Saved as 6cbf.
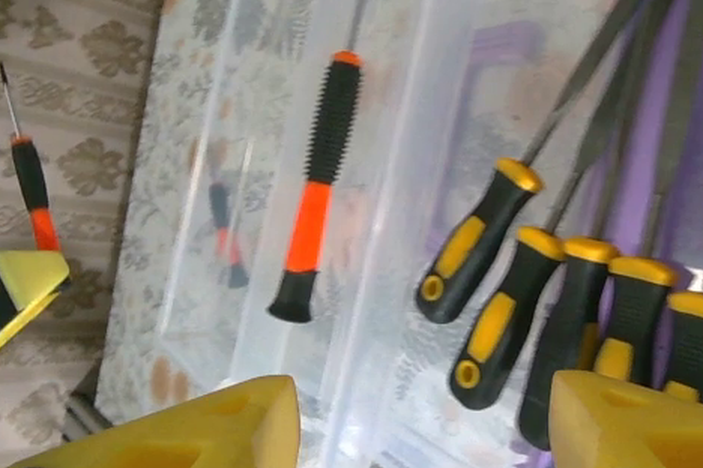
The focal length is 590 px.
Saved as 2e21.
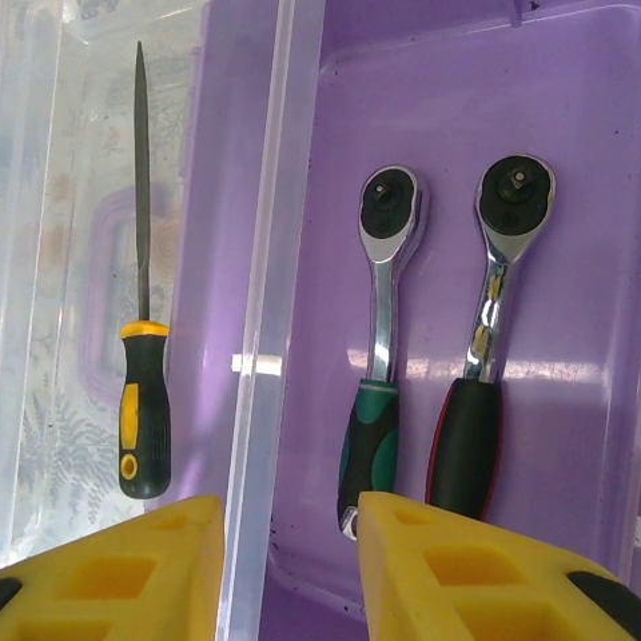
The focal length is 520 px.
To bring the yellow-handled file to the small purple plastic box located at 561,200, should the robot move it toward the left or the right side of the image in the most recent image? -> Right
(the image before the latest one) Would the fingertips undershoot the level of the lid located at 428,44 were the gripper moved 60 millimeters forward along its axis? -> Yes
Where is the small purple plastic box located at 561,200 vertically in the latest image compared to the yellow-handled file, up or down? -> Up
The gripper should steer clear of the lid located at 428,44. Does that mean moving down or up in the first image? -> Down
